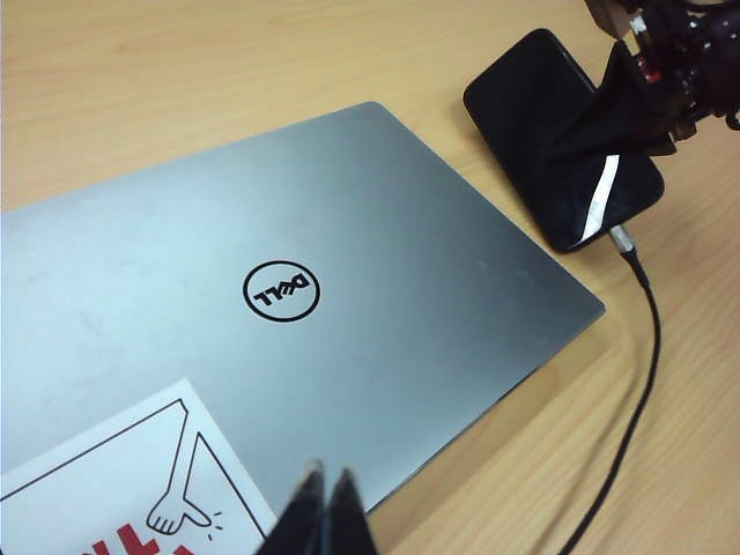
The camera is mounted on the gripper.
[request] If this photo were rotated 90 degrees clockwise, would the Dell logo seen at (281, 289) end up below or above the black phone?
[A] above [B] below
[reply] [A] above
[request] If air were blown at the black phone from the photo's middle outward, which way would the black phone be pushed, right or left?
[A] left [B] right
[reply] [B] right
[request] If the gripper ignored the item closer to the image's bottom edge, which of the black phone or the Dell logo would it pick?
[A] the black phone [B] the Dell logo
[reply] [A] the black phone
